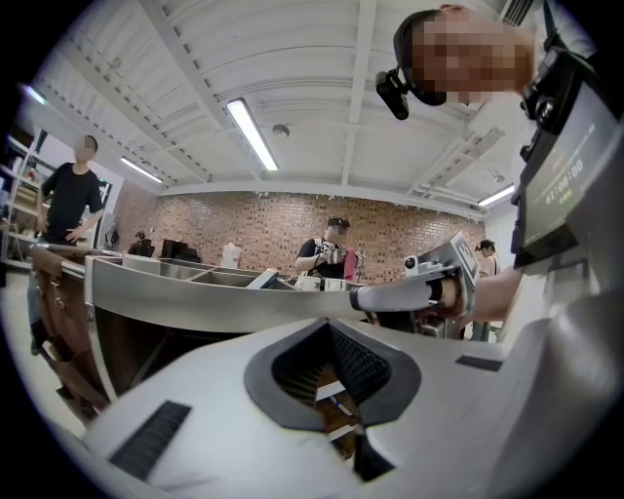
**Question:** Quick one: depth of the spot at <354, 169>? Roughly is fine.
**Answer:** I'd estimate 209 cm.

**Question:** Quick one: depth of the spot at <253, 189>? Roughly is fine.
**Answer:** I'd estimate 241 cm.

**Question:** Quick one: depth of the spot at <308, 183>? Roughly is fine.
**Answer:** I'd estimate 238 cm.

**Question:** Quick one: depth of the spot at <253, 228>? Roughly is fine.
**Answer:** I'd estimate 233 cm.

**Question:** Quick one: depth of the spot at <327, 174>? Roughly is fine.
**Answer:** I'd estimate 235 cm.

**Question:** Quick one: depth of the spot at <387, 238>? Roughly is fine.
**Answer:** I'd estimate 221 cm.

